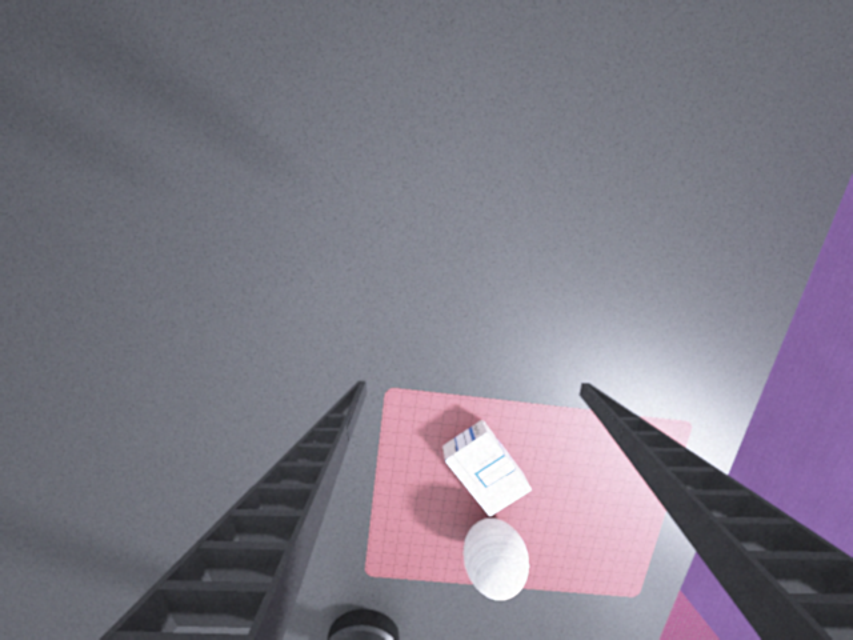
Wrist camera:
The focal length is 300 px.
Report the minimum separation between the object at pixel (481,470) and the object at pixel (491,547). 1.0 cm
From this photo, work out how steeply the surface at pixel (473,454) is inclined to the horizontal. 0°
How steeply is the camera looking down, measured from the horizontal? 79°
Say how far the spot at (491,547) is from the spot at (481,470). 7.3 cm
